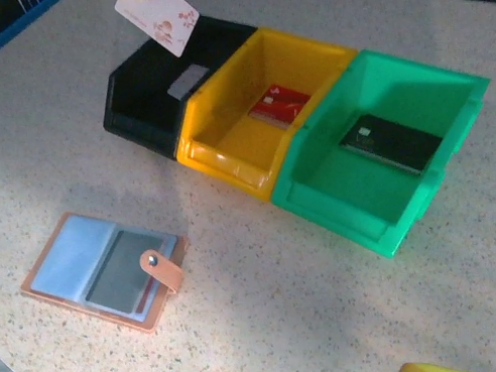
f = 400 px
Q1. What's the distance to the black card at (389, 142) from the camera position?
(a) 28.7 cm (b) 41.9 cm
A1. (b) 41.9 cm

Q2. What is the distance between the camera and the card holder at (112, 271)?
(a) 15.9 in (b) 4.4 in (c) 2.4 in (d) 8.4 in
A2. (a) 15.9 in

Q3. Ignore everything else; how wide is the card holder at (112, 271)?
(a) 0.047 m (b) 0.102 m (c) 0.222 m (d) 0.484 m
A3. (b) 0.102 m

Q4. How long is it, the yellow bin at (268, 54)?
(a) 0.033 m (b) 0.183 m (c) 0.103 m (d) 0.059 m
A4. (b) 0.183 m

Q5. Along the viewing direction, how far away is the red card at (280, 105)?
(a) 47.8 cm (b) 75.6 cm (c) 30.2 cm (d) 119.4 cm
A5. (a) 47.8 cm

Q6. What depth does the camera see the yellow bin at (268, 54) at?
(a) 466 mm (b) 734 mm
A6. (a) 466 mm

